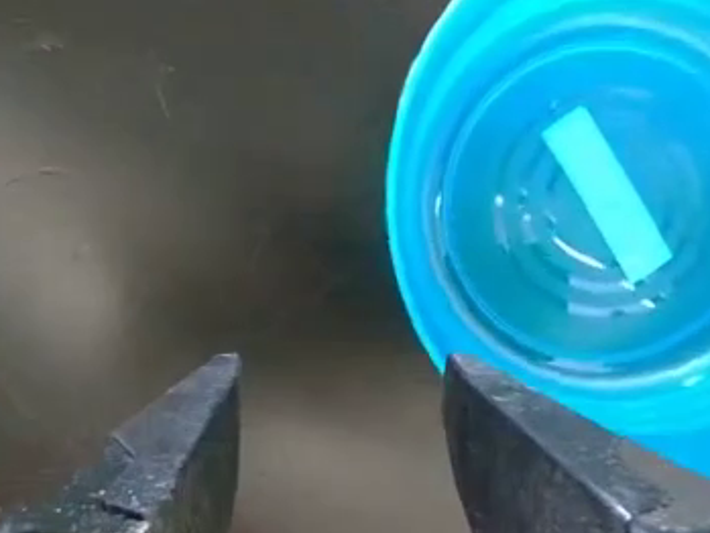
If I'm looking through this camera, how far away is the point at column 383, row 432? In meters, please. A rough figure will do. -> 0.17 m.
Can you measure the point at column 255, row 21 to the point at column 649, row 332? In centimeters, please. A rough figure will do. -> 12 cm.
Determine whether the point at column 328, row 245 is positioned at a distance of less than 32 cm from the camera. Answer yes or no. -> Yes.
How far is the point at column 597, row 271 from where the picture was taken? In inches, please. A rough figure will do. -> 7 in.
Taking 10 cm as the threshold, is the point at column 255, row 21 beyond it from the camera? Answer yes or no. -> Yes.
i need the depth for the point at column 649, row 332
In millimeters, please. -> 169 mm.
